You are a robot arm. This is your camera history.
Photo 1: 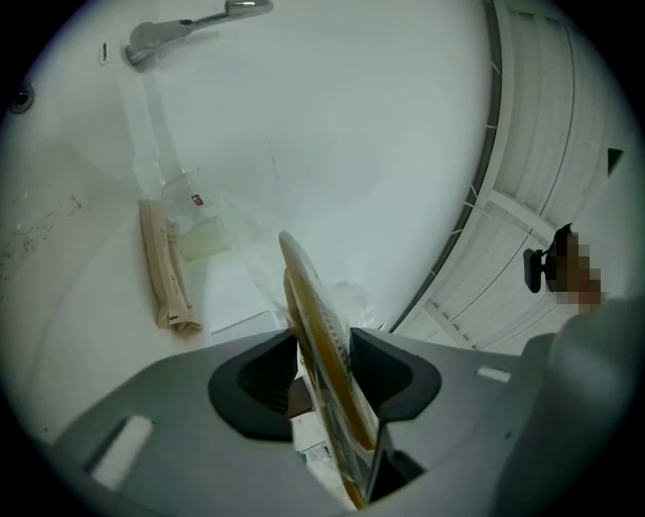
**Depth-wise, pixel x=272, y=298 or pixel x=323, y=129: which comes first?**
pixel x=323, y=129

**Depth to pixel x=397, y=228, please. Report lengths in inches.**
30.8 inches

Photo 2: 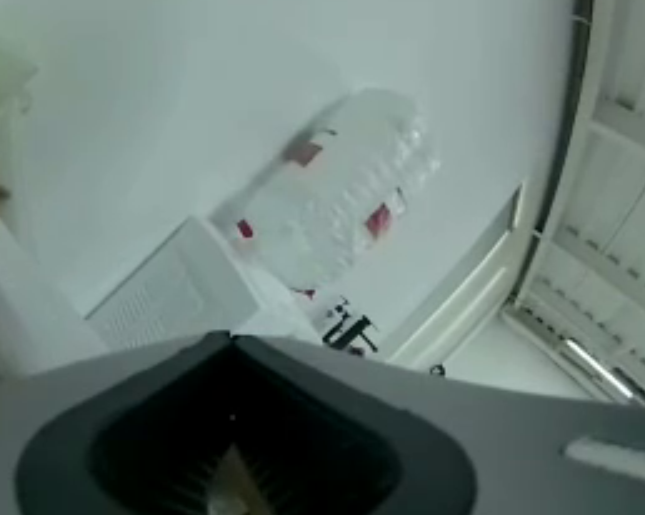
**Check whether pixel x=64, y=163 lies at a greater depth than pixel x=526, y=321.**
no

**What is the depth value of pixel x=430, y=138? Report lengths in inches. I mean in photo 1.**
19.5 inches

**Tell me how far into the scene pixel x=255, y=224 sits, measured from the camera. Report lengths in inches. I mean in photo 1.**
16.3 inches

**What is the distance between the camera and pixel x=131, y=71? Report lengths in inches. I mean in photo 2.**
18.6 inches

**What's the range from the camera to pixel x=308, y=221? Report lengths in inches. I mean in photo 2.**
27.4 inches

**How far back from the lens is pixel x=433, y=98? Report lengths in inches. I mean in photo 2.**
42.8 inches

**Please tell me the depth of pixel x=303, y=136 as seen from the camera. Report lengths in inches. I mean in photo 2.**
32.2 inches

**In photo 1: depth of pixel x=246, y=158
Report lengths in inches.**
11.8 inches

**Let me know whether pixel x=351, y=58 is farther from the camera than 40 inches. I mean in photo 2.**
no

